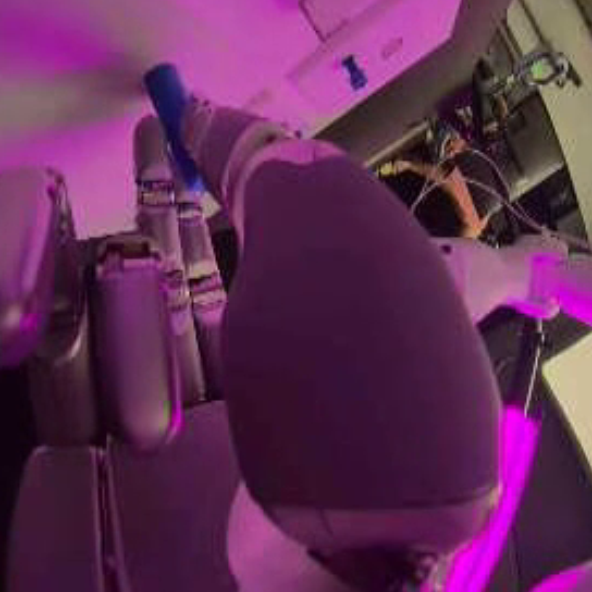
farther-by the surface at (x=490, y=277) vs the surface at (x=170, y=83) - 30.2 centimeters
larger camera distance the surface at (x=275, y=79) or the surface at (x=475, y=35) - the surface at (x=475, y=35)
dist the surface at (x=475, y=35) to the surface at (x=170, y=83) - 41.4 centimeters
the surface at (x=210, y=88)–the surface at (x=490, y=277) distance - 44.1 centimeters
the surface at (x=270, y=40) distance to camera - 13.7 centimeters
camera range to the surface at (x=210, y=88) - 14.8 centimeters
the surface at (x=447, y=62) observed depth - 33.3 centimeters
Distance (the surface at (x=447, y=62), the surface at (x=275, y=79)) - 31.6 centimeters
